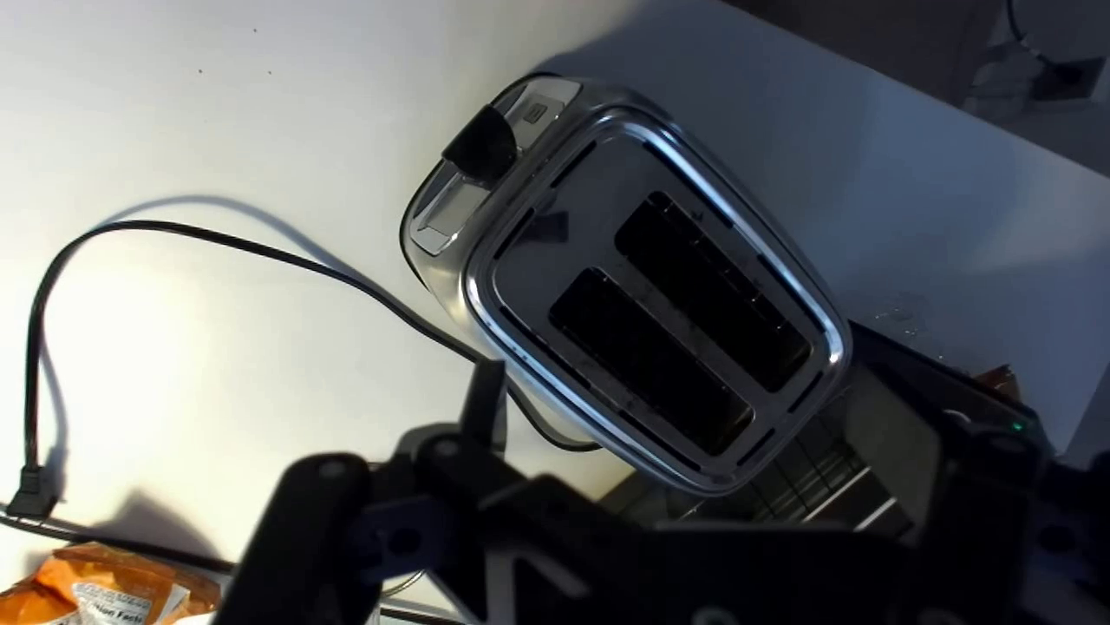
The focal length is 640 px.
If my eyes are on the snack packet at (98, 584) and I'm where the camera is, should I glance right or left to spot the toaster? Right.
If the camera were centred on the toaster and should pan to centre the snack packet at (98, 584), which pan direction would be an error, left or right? Right.
